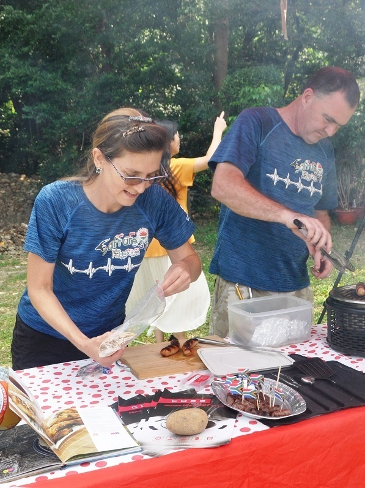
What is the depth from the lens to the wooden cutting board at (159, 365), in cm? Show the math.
Edges: (119, 362), (195, 351)
Actual span parallel to the image plane ≈ 25.9 cm
Span in the image = √((195 − 119)² + (362 − 351)²) = 77 px
Focal length ≈ 560 px
Distance from the camera = focal length × actual span ÷ span in the image = 560 × 25.9 ÷ 77 = 188.4 cm
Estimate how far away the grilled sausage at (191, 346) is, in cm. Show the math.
Edges: (197, 338), (183, 355)
Actual span parallel to the image plane ≈ 7.8 cm
Span in the image = √((197 − 183)² + (355 − 338)²) = 22 px
Distance from the camera = focal length × actual span ÷ span in the image = 560 × 7.8 ÷ 22 = 198.5 cm
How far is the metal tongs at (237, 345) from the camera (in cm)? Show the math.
Edges: (194, 339), (280, 351)
Actual span parallel to the image plane ≈ 31.5 cm
Span in the image = √((280 − 194)² + (351 − 339)²) = 87 px
Distance from the camera = focal length × actual span ÷ span in the image = 560 × 31.5 ÷ 87 = 202.8 cm
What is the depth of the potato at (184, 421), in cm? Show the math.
Edges: (165, 424), (208, 419)
Actual span parallel to the image plane ≈ 10.5 cm
Span in the image = √((208 − 165)² + (424 − 419)²) = 43 px
Distance from the camera = focal length × actual span ÷ span in the image = 560 × 10.5 ÷ 43 = 136.7 cm
